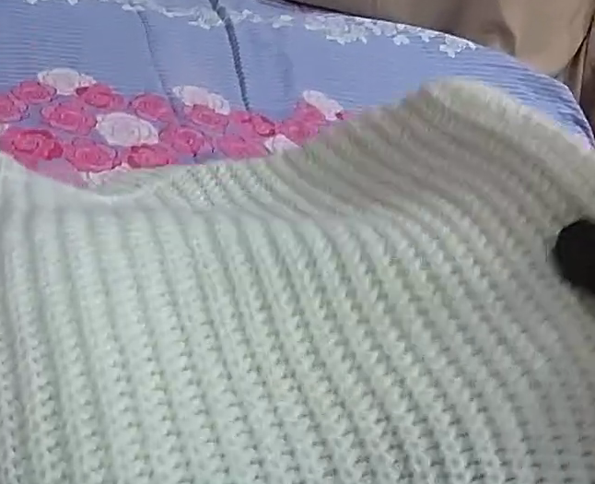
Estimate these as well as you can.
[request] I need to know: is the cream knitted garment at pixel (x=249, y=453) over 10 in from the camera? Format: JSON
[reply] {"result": false}
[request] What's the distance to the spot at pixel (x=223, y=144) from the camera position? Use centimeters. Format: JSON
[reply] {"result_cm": 35.2}
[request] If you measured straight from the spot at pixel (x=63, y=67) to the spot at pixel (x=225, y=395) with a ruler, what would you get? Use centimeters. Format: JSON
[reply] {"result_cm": 30.4}
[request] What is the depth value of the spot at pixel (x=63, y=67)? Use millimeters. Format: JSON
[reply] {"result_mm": 356}
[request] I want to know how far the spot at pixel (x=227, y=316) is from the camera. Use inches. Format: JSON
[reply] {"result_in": 6.2}
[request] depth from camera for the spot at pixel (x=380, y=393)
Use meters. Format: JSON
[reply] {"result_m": 0.145}
